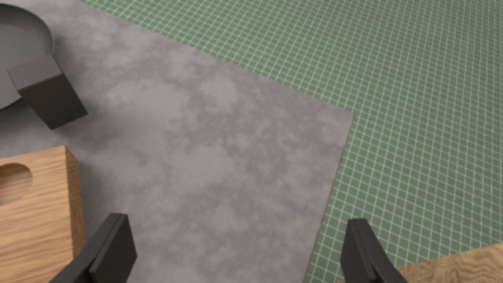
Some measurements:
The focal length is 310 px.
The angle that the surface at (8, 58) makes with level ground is 0 deg.
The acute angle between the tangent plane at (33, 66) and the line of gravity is 90 deg.
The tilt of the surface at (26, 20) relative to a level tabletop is 45 deg.
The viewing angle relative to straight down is 29 deg.
